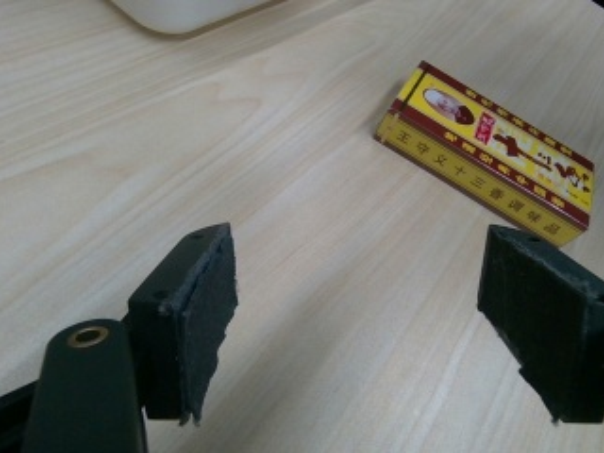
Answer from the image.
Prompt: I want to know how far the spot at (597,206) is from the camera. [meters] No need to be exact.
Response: 0.25 m

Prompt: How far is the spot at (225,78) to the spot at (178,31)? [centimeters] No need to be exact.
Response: 4 cm

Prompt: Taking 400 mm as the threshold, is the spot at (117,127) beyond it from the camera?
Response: No

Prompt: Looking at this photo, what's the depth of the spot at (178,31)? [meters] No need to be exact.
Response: 0.22 m

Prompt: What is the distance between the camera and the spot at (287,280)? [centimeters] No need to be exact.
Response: 17 cm

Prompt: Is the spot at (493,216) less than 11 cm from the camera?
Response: No

